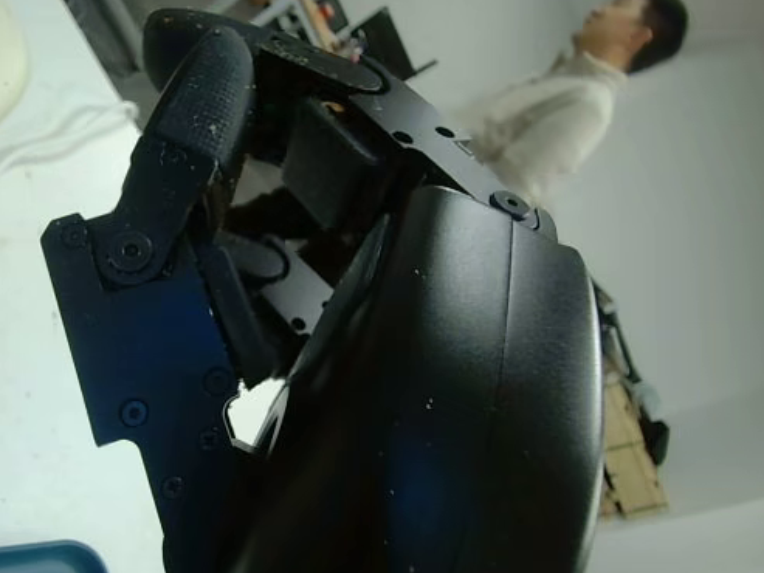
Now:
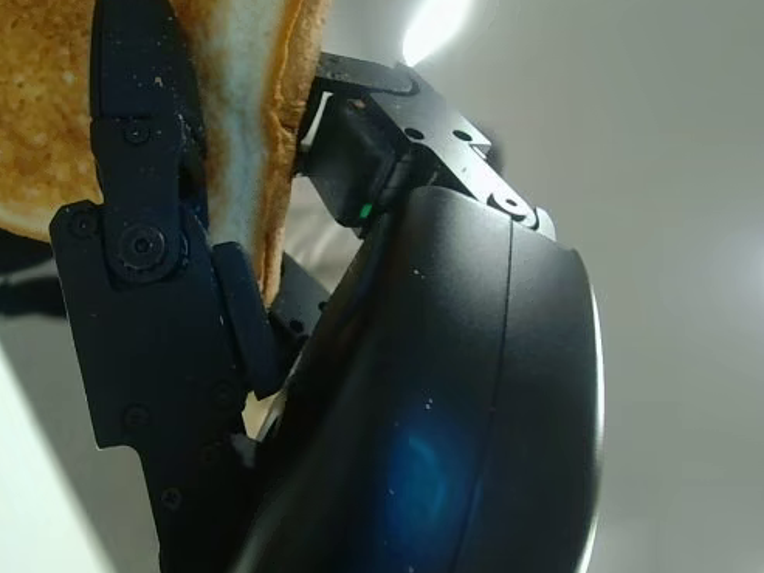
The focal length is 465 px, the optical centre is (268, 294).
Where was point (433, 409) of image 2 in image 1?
on the gripper
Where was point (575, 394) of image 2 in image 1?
on the gripper
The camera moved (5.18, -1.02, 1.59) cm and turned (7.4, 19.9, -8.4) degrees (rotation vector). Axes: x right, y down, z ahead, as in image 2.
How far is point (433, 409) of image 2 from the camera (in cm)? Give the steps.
In image 1: it moves with the camera, so can't triangulate
Estimated depth ≈ 5.7 cm
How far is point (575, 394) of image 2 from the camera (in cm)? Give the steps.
In image 1: it moves with the camera, so can't triangulate
Estimated depth ≈ 6.4 cm
